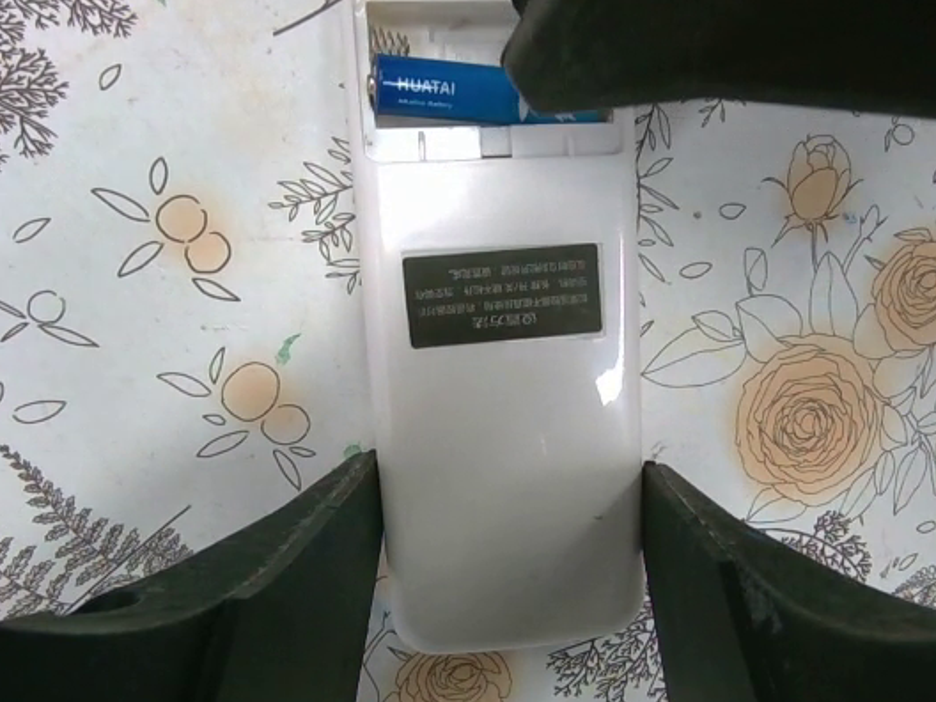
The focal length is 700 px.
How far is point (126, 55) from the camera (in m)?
0.130
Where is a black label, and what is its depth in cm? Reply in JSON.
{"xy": [527, 293], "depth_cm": 13.2}
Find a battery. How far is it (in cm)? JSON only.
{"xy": [433, 89], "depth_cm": 12.5}
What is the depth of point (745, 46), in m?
0.084
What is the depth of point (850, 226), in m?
0.161
